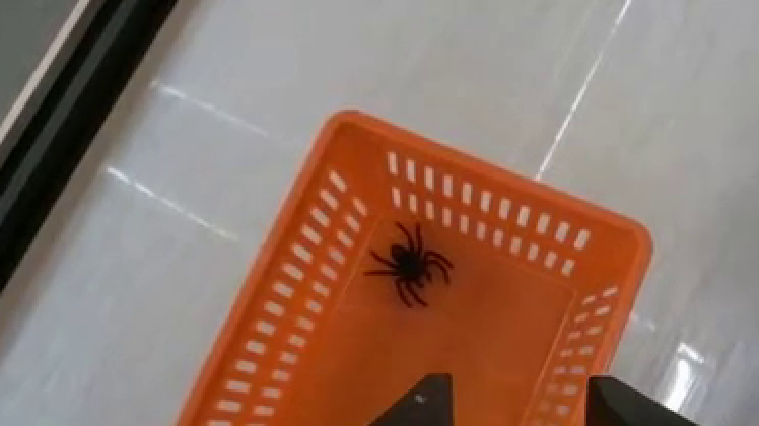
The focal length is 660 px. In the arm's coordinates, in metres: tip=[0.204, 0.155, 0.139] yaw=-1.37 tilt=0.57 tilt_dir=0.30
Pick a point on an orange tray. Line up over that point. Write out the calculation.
Orange tray: at (366, 362)
Going straight down, the gripper lands at: (516, 423)
Error right in the picture ~ -0.057 m
Error up in the picture ~ 0.024 m
Picture right, in the arm's axes = (cos(yaw), sin(yaw)) = (cos(-1.37), sin(-1.37)) = (0.199, -0.980)
Picture up, in the arm's axes = (-sin(yaw), cos(yaw)) = (0.980, 0.199)
Move = error right * picture right + error up * picture up = -0.057 * (0.199, -0.980) + 0.024 * (0.980, 0.199) = (0.012, 0.061) m
Target = tip + move = (0.204, 0.155) + (0.012, 0.061) = (0.216, 0.216) m
Length of the move = sqrt(0.012**2 + 0.061**2) = 0.062 m
Lined up before the move (within 0.02 m)? 0.062 >= 0.02, so no
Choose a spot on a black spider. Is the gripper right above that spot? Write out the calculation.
Black spider: at (406, 266)
Going straight down, the gripper lands at: (516, 423)
Error right in the picture ~ -0.042 m
Error up in the picture ~ 0.061 m
Picture right, in the arm's axes = (cos(yaw), sin(yaw)) = (cos(-1.37), sin(-1.37)) = (0.199, -0.980)
Picture up, in the arm's axes = (-sin(yaw), cos(yaw)) = (0.980, 0.199)
Move = error right * picture right + error up * picture up = -0.042 * (0.199, -0.980) + 0.061 * (0.980, 0.199) = (0.051, 0.053) m
Target = tip + move = (0.204, 0.155) + (0.051, 0.053) = (0.255, 0.208) m
Length of the move = sqrt(0.051**2 + 0.053**2) = 0.074 m
Lined up (within 0.02 m)? 0.074 >= 0.02, so no
